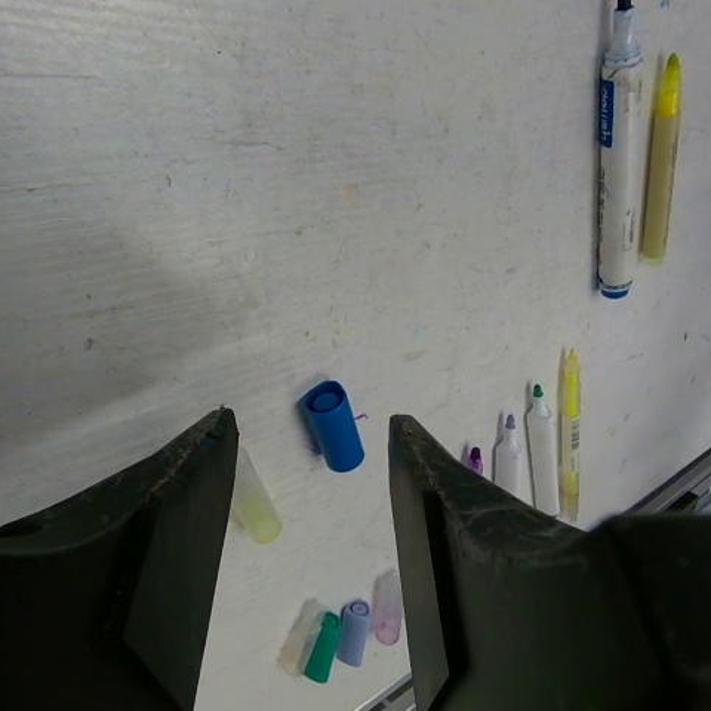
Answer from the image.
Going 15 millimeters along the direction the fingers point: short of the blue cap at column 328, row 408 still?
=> yes
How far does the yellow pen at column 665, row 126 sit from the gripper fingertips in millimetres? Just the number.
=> 236
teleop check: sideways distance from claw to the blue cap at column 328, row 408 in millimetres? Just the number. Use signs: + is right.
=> 4
